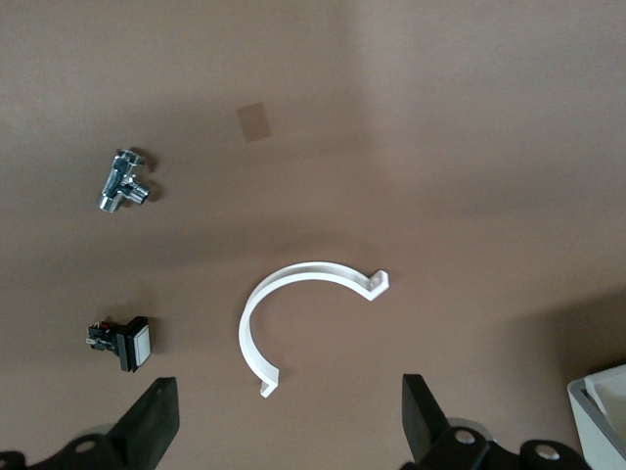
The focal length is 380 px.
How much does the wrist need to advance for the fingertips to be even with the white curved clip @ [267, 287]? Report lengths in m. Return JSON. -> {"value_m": 0.213}
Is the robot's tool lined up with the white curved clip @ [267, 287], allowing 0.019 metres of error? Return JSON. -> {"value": false}
